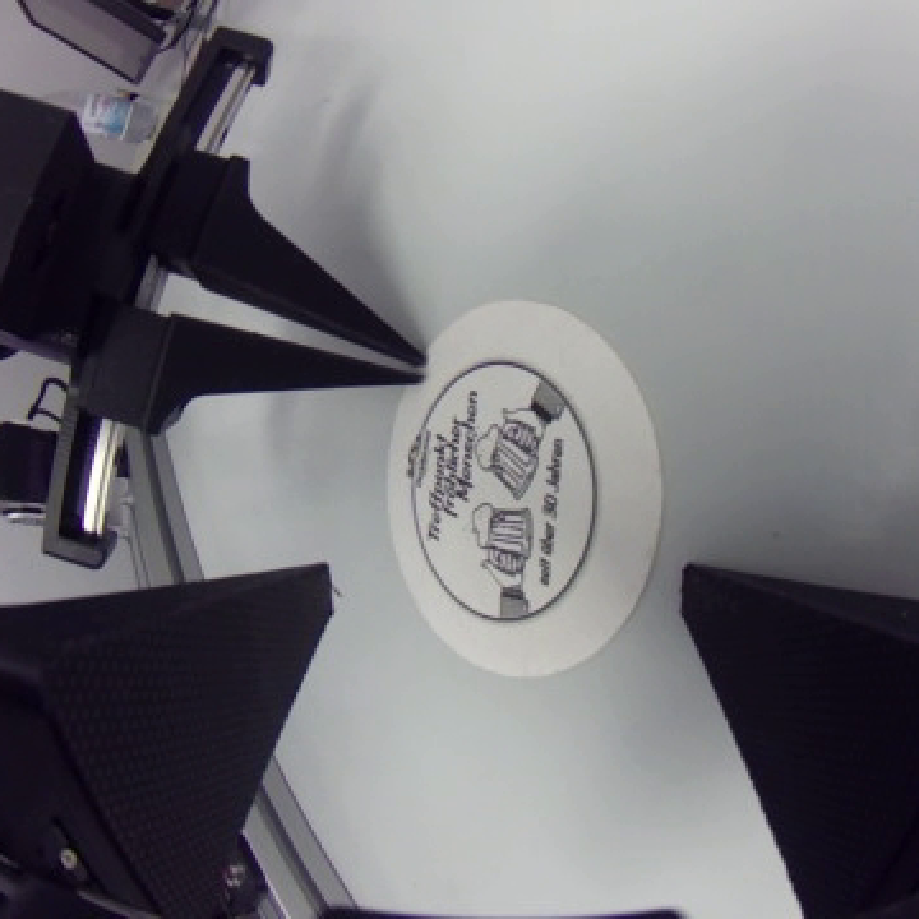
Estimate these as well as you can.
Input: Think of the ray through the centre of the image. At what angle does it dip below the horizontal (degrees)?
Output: 40 degrees
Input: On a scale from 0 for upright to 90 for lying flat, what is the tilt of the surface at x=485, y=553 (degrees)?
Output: 90 degrees
